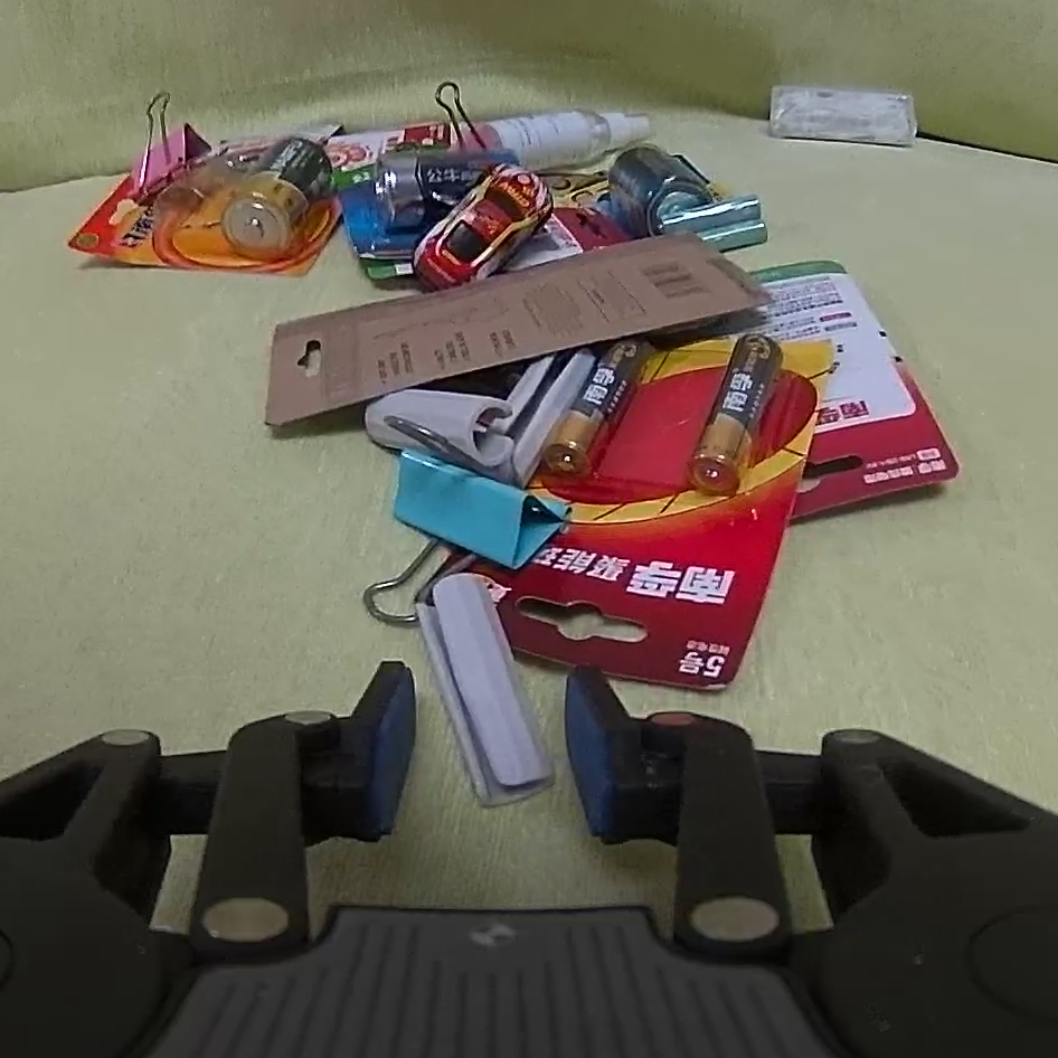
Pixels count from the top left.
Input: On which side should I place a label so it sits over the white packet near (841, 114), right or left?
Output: Right
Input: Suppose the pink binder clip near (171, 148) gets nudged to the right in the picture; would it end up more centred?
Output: Yes
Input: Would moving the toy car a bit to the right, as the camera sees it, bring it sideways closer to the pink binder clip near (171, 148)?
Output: No
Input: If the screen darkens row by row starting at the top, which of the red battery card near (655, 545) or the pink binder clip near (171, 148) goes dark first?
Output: The pink binder clip
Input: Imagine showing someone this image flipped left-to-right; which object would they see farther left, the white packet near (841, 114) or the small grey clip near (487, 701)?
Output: The white packet
